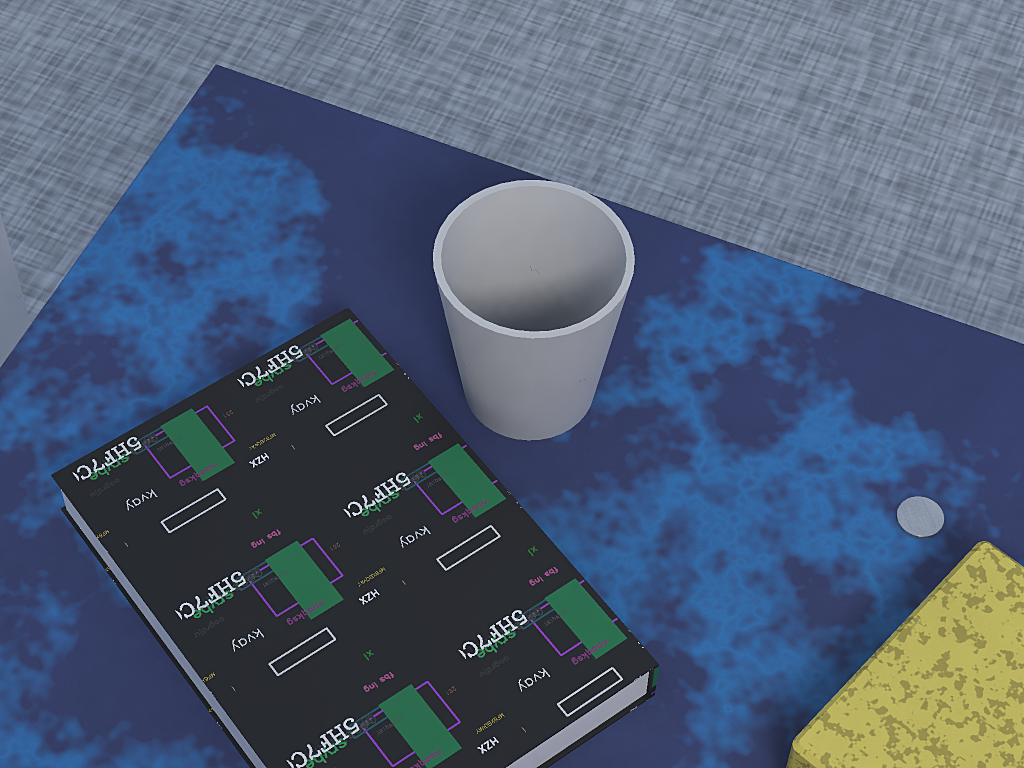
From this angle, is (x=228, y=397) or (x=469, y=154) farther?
(x=469, y=154)

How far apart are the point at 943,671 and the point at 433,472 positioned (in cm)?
19.9

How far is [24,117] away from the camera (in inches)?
71.41

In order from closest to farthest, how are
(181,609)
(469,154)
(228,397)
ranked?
(181,609)
(228,397)
(469,154)

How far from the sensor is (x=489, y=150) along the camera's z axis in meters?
1.80

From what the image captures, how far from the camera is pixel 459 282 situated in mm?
845

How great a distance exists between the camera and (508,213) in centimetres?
84.2

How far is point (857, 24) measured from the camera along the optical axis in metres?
1.89

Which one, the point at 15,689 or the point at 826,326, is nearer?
the point at 15,689

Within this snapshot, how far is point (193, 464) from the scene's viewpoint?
82.9 cm

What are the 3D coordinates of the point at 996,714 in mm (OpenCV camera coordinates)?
(165, 113, 759)

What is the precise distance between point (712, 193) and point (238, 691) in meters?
1.07

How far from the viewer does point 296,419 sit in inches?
33.11

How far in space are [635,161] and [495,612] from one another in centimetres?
104.0

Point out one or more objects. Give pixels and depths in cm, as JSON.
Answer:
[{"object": "book", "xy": [351, 572], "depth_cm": 80.3}]

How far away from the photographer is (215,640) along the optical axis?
30.95 inches

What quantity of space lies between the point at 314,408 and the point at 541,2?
110.9cm

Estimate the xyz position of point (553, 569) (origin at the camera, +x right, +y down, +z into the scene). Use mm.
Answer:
(15, 67, 805)
